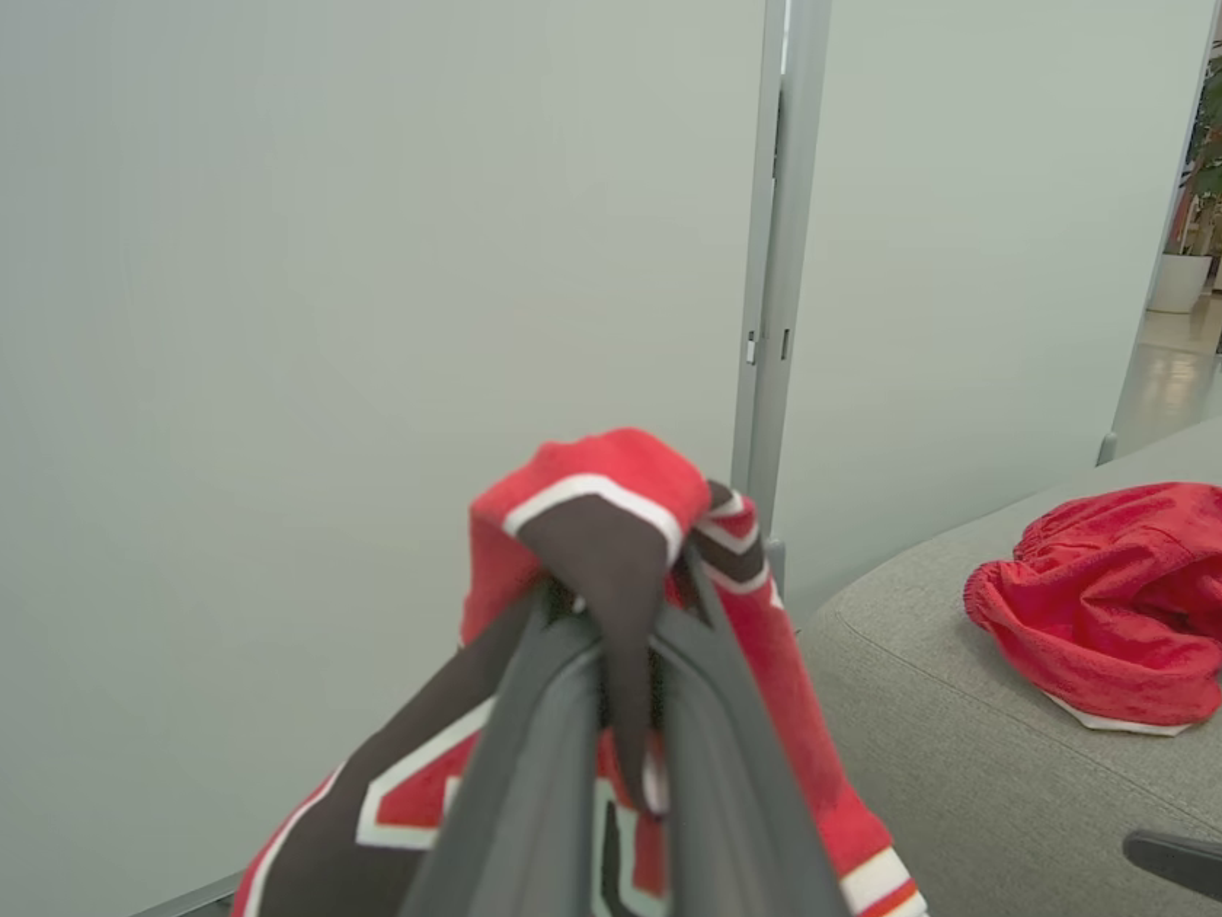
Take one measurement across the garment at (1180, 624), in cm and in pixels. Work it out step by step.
True size: about 14.3 cm
Edge pixels: (1154, 485), (1198, 721)
Size in pixels = sqrt((1198 - 1154)^2 + (721 - 485)^2) = 240 px
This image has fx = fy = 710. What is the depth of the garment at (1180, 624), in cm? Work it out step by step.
Depth = focal length * true size / size in pixels = 710 * 14.3 / 240 = 42.3 cm
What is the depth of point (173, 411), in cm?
46.5
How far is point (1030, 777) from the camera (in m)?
0.417
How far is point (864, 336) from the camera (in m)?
0.855
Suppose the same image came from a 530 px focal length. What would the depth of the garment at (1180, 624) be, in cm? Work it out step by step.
Depth = focal length * true size / size in pixels = 530 * 14.3 / 240 = 31.6 cm
